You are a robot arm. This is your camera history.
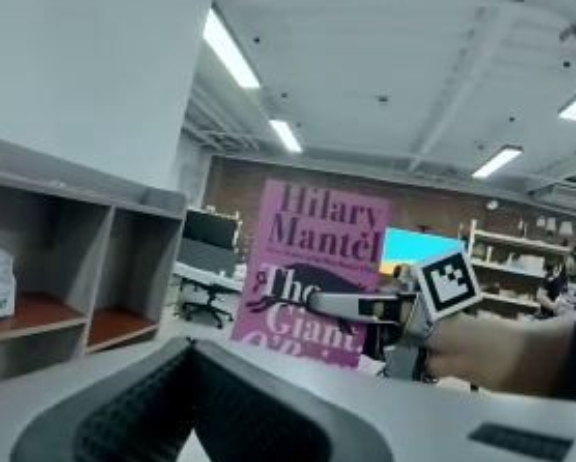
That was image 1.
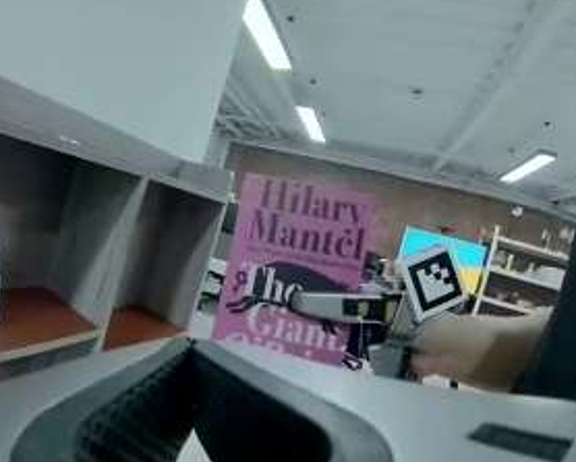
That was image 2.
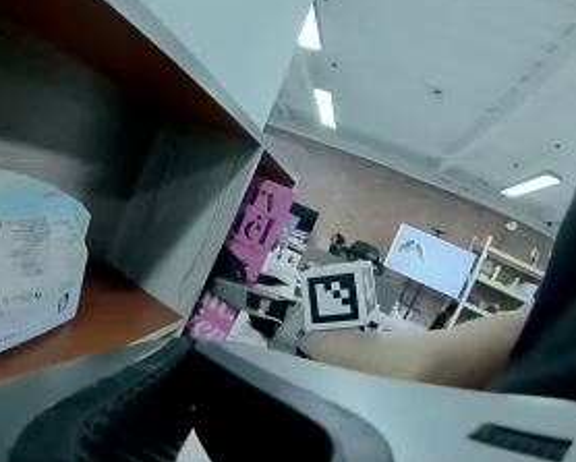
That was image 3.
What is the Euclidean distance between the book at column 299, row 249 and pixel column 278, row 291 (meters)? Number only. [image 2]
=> 0.06
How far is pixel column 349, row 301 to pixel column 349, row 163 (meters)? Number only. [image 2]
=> 4.41
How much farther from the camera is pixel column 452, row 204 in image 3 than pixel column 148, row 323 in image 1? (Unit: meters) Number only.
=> 3.98
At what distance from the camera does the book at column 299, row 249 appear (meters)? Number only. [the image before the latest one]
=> 0.39
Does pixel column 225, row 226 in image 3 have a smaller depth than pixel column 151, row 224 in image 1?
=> yep
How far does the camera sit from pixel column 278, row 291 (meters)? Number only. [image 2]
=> 0.38
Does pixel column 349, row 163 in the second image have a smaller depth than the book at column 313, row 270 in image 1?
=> nope
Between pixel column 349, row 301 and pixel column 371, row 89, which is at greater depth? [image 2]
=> pixel column 371, row 89
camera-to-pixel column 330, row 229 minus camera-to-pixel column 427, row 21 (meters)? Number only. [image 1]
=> -1.54
